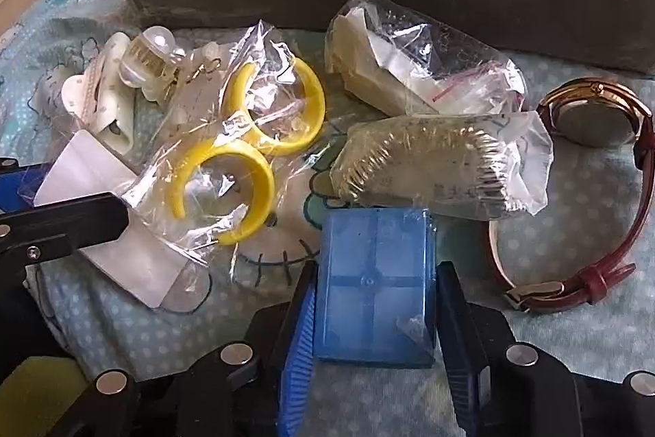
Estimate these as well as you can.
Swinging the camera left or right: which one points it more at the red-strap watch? right
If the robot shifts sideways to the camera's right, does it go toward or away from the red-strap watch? toward
